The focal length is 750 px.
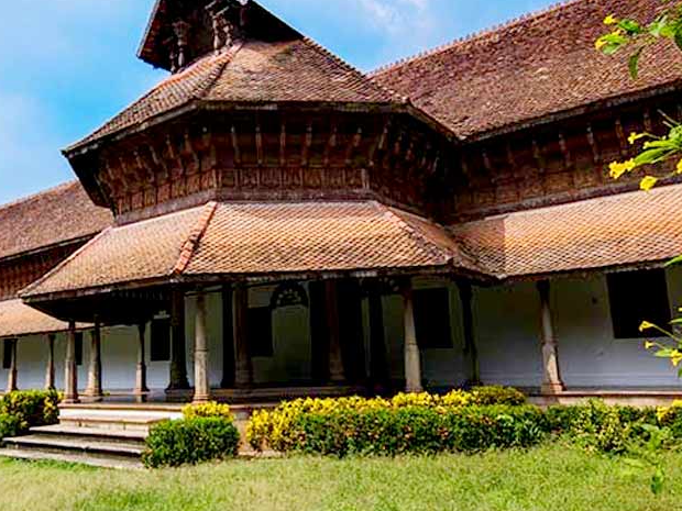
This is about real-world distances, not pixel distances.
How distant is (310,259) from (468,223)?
5.62 metres

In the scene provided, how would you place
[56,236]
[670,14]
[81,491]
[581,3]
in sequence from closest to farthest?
[670,14] → [81,491] → [581,3] → [56,236]

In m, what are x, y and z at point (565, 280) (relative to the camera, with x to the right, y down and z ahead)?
(4.46, 0.50, 16.01)

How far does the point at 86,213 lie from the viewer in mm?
24240

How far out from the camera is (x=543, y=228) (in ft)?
50.0

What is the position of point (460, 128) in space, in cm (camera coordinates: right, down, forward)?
(253, -279, 1678)

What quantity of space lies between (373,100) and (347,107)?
54cm

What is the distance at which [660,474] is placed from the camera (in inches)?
90.2

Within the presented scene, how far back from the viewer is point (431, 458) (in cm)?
1042

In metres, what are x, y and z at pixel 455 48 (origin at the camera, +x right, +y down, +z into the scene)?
(3.04, -5.62, 20.85)

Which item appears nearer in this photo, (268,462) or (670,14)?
(670,14)

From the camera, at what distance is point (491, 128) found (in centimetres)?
1576

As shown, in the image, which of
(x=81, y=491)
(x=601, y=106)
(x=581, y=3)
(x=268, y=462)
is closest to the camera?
(x=81, y=491)

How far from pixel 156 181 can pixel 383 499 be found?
356 inches

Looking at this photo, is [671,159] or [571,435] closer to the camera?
[571,435]

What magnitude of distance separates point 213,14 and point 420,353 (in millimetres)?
9058

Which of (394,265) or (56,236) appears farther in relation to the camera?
(56,236)

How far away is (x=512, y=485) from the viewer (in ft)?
28.3

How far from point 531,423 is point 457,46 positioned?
40.5 ft

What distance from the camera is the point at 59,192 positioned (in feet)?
94.8

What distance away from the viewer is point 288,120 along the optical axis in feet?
44.9

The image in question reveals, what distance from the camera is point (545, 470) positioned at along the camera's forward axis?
371 inches

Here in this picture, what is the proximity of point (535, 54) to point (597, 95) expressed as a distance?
4191 mm
